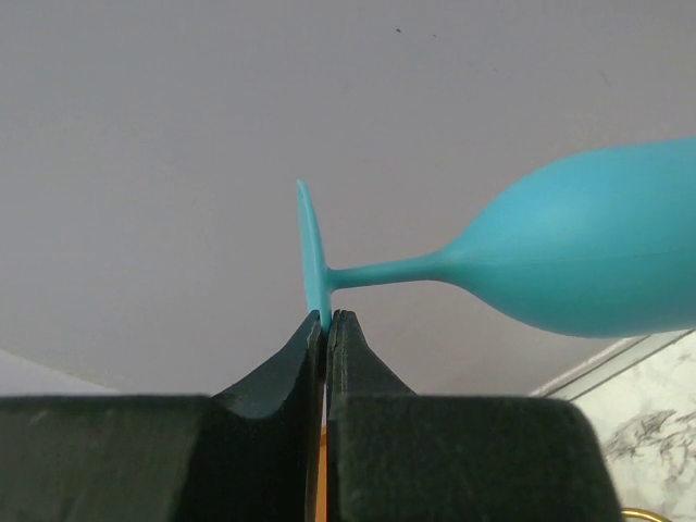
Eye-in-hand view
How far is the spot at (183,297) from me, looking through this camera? Roughly 20.2 inches from the viewpoint.
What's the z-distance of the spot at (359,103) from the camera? The camera is 15.1 inches from the spot at (359,103).
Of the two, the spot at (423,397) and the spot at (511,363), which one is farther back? It's the spot at (511,363).
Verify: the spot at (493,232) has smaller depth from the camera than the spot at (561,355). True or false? True
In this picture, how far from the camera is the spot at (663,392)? Somewhere near 19.9 inches.
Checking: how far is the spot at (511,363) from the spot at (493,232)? It comes to 20.0 inches.
